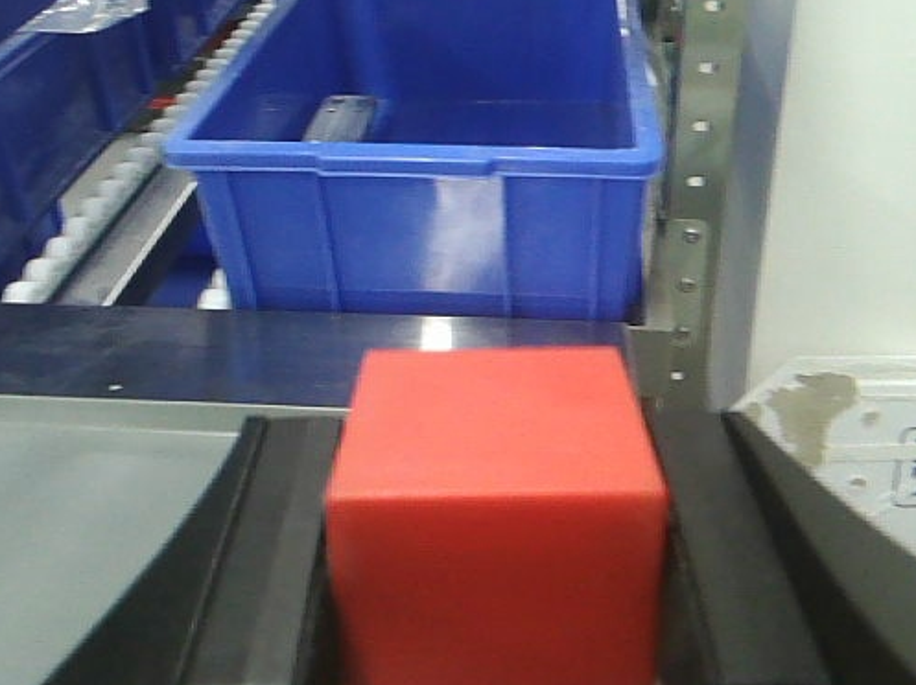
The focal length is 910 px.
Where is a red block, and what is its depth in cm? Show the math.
Position in the image: (493, 518)
Edge pixels: (325, 523), (668, 523)
Apparent span = 668 - 325 = 343 px
True span ≈ 3.2 cm
Depth = focal length * true span / apparent span = 910 * 3.2 / 343 = 8.5 cm
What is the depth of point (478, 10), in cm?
102.1
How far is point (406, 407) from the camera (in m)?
0.10
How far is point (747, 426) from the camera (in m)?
0.10
